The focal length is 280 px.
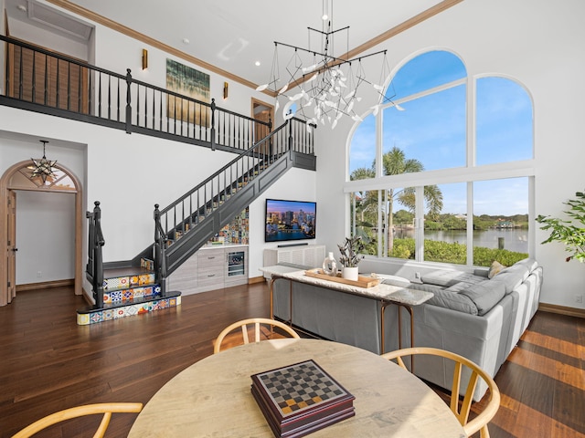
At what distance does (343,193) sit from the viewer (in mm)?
7238

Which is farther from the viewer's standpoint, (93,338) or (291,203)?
(291,203)

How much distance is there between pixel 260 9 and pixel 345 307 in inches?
228

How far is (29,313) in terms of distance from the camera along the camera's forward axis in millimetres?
4191

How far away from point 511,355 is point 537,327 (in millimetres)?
1258

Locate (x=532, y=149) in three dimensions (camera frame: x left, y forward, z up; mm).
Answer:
(-3947, 4570, 1150)

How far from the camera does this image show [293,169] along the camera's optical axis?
730 cm

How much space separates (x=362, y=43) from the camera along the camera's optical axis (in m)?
6.62

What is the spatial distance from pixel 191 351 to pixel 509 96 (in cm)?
636

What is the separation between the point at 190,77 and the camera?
708cm

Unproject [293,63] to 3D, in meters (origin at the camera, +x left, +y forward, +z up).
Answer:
(-0.04, 7.53, 4.22)

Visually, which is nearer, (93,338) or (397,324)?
(397,324)

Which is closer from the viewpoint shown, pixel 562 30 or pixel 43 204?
pixel 562 30

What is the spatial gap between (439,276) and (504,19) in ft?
15.0

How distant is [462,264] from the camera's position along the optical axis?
5.37 metres

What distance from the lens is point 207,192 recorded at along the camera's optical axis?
6426 millimetres

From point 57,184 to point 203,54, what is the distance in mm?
4437

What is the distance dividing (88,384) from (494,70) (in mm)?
7223

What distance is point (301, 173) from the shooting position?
7.51 metres

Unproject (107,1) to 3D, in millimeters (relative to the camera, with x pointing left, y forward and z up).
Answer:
(3472, 5211, 4089)

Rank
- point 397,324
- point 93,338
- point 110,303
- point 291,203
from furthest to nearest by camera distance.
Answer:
point 291,203
point 110,303
point 93,338
point 397,324

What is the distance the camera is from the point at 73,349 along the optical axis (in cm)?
307

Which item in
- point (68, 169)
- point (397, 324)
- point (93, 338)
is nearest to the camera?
point (397, 324)
